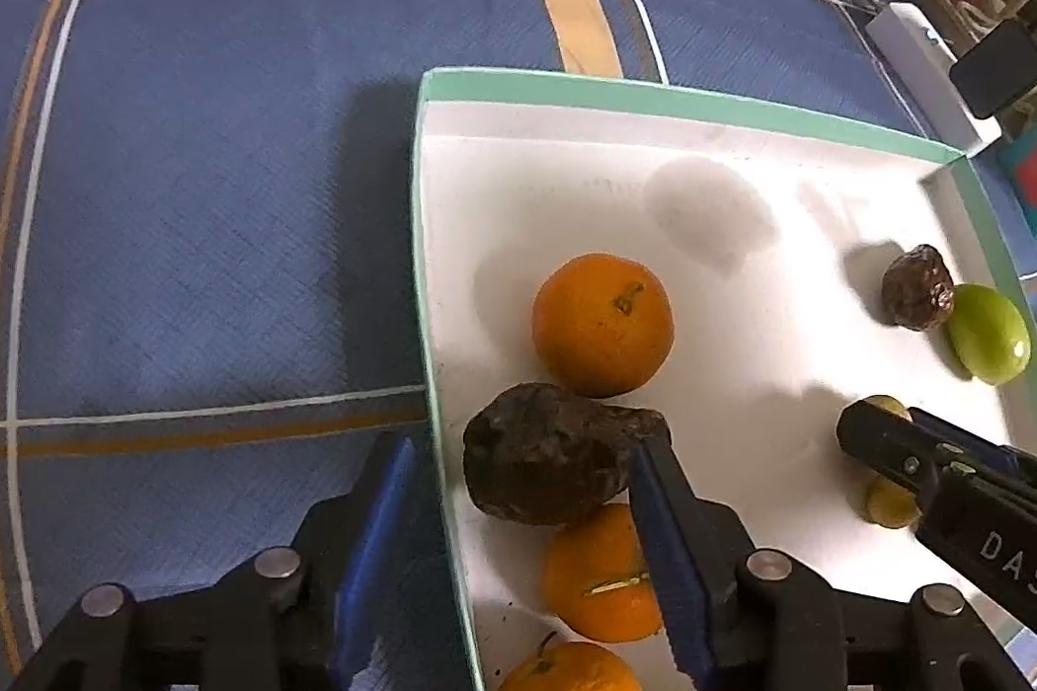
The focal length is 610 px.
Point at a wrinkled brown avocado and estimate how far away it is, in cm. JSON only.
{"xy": [546, 455], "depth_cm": 12.8}
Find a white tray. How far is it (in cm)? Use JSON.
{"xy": [771, 219], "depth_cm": 22.3}
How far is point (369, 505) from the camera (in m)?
0.084
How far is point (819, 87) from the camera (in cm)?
27.8
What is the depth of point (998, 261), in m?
0.241
